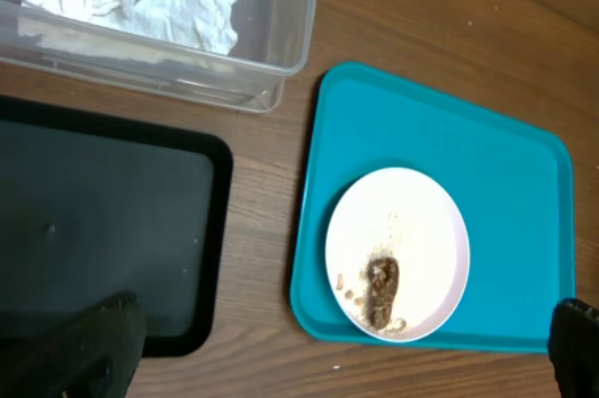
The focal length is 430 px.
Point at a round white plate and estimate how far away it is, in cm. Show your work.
Location: (395, 210)
Edge pixels: (397, 168), (397, 341)
Apparent size = 341 - 168 = 173 px
Physical size ~ 18.5 cm
Distance = focal length * physical size / apparent size = 430 * 18.5 / 173 = 46.0 cm
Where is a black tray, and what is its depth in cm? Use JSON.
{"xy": [77, 195], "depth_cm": 35.6}
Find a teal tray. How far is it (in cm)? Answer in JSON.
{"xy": [392, 123], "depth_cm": 51.4}
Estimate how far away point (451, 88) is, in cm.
57.2
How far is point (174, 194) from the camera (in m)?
0.39
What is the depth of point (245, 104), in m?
0.43
